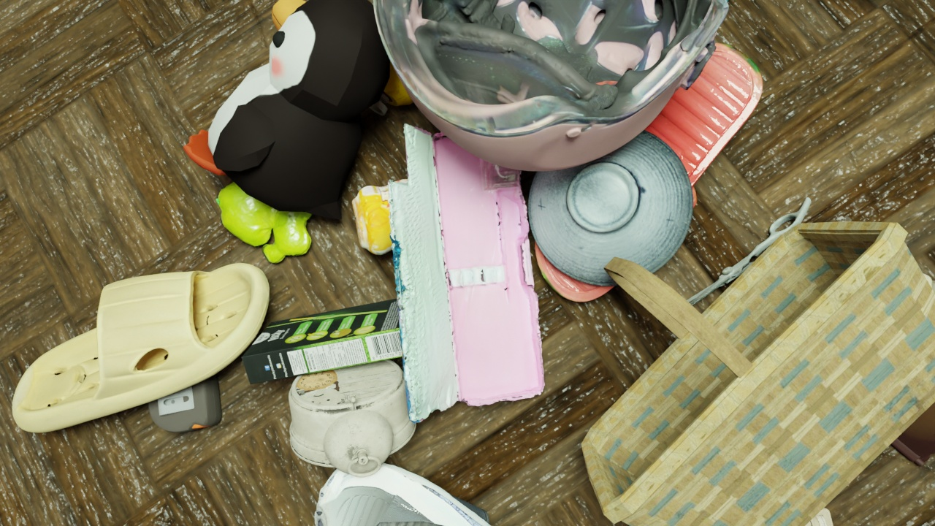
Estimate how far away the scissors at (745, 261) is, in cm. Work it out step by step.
Opposite edges: (691, 305), (811, 201)
True size across the view ≈ 13.8 cm
Size in the image = √((811 - 691)² + (305 - 201)²) = 159 px
Focal length ≈ 670 px
Distance from the camera = focal length × true size / size in the image = 670 × 13.8 / 159 = 58.2 cm
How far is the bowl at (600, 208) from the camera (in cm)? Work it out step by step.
Opposite edges: (534, 240), (689, 180)
True size across the view ≈ 13.4 cm
Size in the image = √((689 - 534)² + (240 - 180)²) = 166 px
Distance from the camera = focal length × true size / size in the image = 670 × 13.4 / 166 = 54.1 cm
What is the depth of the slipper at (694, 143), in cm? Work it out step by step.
Opposite edges: (754, 66), (552, 288)
True size across the view ≈ 26.3 cm
Size in the image = √((754 - 552)² + (288 - 66)²) = 300 px
Distance from the camera = focal length × true size / size in the image = 670 × 26.3 / 300 = 58.7 cm
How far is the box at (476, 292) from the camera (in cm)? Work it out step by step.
Opposite edges: (414, 126), (442, 411)
True size across the view ≈ 23.4 cm
Size in the image = √((442 - 414)² + (411 - 126)²) = 286 px
Distance from the camera = focal length × true size / size in the image = 670 × 23.4 / 286 = 54.8 cm
